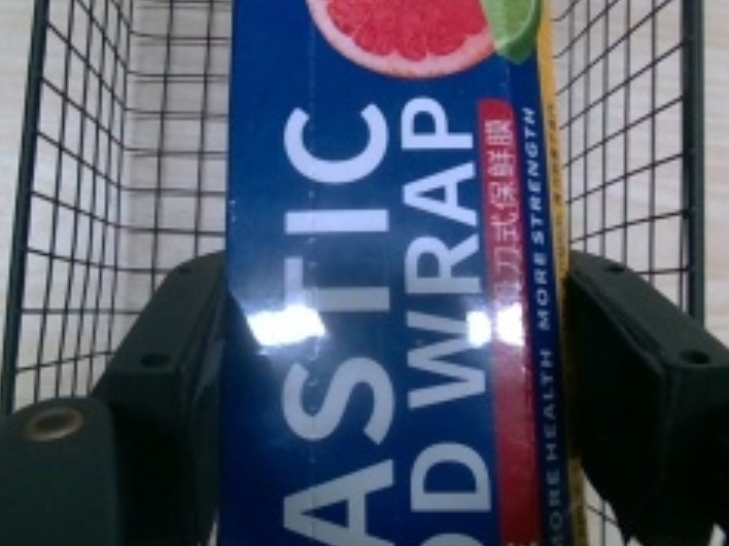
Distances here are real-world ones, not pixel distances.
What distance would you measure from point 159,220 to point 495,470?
0.533 ft

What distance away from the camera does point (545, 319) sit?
0.09 m

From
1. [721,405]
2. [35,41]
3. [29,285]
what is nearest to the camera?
[721,405]

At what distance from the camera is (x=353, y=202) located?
0.298 feet

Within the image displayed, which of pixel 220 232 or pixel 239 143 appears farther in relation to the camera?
pixel 220 232

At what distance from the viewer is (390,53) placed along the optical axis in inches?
3.72

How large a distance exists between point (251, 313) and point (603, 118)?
185mm

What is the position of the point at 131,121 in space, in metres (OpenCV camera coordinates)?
(-0.078, -0.050, 0.218)

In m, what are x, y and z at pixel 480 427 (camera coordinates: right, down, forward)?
(0.014, 0.019, 0.086)

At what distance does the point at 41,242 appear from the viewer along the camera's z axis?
214 millimetres

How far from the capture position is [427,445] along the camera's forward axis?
0.279 feet

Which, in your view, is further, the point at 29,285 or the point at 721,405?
the point at 29,285

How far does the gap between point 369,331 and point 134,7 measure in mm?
183

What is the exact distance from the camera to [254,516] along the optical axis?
0.08 metres

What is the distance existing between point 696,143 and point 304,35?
0.331 feet

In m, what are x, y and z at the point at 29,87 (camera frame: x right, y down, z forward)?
(-0.075, -0.041, 0.144)

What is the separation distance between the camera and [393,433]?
8.5 centimetres

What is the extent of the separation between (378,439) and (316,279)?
2.2 centimetres

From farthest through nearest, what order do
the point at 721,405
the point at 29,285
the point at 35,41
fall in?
1. the point at 29,285
2. the point at 35,41
3. the point at 721,405

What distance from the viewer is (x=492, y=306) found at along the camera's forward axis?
89mm

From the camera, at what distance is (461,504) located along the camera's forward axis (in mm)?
84

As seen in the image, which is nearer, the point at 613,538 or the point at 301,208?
the point at 301,208
